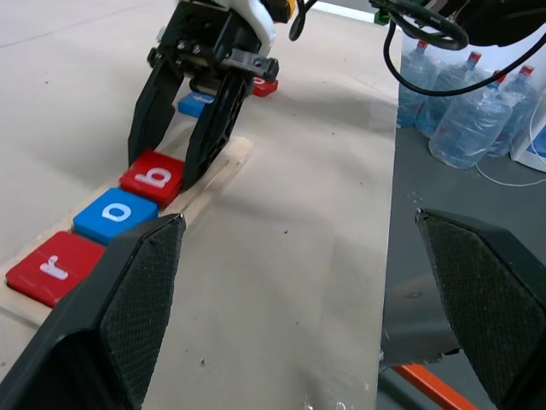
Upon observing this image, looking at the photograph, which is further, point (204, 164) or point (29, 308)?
point (204, 164)

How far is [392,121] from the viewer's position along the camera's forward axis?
337mm

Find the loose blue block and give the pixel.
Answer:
(195, 105)

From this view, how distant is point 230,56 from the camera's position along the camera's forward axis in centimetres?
19.4

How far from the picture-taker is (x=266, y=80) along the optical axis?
0.195m

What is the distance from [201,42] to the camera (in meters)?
0.191

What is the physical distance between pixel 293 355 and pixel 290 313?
20 mm

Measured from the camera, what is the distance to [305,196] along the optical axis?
228 mm

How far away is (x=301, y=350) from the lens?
150 mm

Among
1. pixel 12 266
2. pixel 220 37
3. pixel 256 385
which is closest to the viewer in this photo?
pixel 256 385

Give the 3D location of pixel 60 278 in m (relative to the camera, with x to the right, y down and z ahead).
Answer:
(-0.093, 0.032, 0.144)

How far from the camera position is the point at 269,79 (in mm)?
194

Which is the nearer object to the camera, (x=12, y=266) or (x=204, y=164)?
(x=12, y=266)

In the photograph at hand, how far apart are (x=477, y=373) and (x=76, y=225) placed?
174mm

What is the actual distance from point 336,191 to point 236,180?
70 millimetres

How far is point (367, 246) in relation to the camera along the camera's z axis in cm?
20.4

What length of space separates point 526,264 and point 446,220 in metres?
0.020

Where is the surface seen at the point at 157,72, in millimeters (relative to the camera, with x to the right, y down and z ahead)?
(-72, -82, 205)
